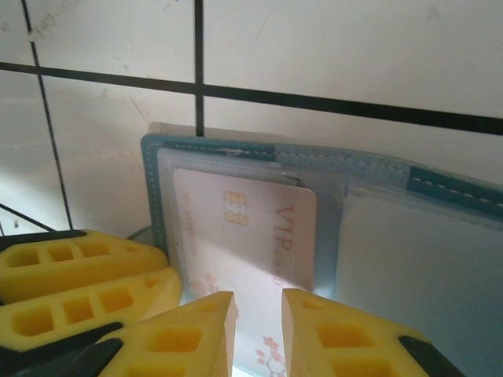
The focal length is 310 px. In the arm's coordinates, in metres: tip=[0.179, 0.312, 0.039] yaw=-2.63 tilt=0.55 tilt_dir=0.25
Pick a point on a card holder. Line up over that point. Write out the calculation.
Card holder: pixel (413, 231)
Where the gripper would land: (279, 280)
Error right in the picture ≈ 0.037 m
Error up in the picture ≈ 0.021 m
Picture right, in the arm's axes = (cos(yaw), sin(yaw)) = (cos(-2.63), sin(-2.63)) = (-0.872, -0.490)
Picture up, in the arm's axes = (-sin(yaw), cos(yaw)) = (0.490, -0.872)
Move = error right × picture right + error up × picture up = 0.037 × (-0.872, -0.490) + 0.021 × (0.490, -0.872) = (-0.022, -0.036) m
Goal = tip + move = (0.179, 0.312) + (-0.022, -0.036) = (0.157, 0.276) m
Length of the move = √((-0.022)² + (-0.036)²) = 0.042 m
Lined up before moving (within 0.02 m)? 0.042 ≥ 0.02, so no
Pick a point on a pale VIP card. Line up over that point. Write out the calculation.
Pale VIP card: pixel (248, 229)
Where the gripper would land: (279, 280)
Error right in the picture ≈ -0.011 m
Error up in the picture ≈ 0.018 m
Picture right, in the arm's axes = (cos(yaw), sin(yaw)) = (cos(-2.63), sin(-2.63)) = (-0.872, -0.490)
Picture up, in the arm's axes = (-sin(yaw), cos(yaw)) = (0.490, -0.872)
Move = error right × picture right + error up × picture up = -0.011 × (-0.872, -0.490) + 0.018 × (0.490, -0.872) = (0.018, -0.010) m
Goal = tip + move = (0.179, 0.312) + (0.018, -0.010) = (0.197, 0.302) m
Length of the move = √(0.018² + (-0.010)²) = 0.021 m
Lined up before moving (within 0.02 m)? 0.021 ≥ 0.02, so no
